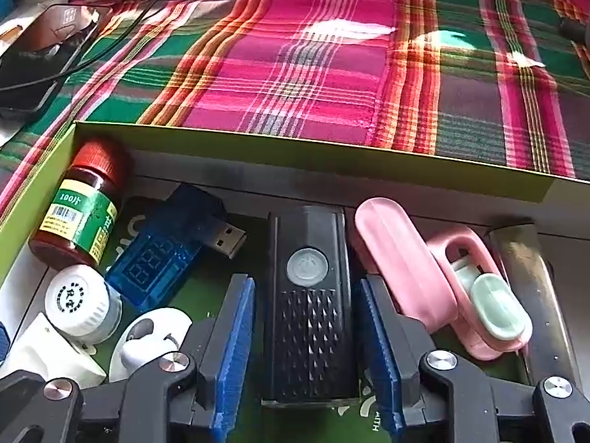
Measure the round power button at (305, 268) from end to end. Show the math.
Real size ≈ 1.3 cm
Opposite edges: (292, 282), (322, 252)
Size in the image = √((322 − 292)² + (282 − 252)²) = 42 px
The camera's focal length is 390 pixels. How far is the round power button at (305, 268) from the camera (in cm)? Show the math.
Depth = focal length × real size / size in the image = 390 × 1.3 / 42 = 12.1 cm
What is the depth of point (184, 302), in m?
0.138
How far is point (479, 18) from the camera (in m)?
0.256
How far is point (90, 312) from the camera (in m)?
0.118
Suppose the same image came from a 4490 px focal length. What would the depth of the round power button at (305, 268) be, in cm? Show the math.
Depth = focal length × real size / size in the image = 4490 × 1.3 / 42 = 139.0 cm
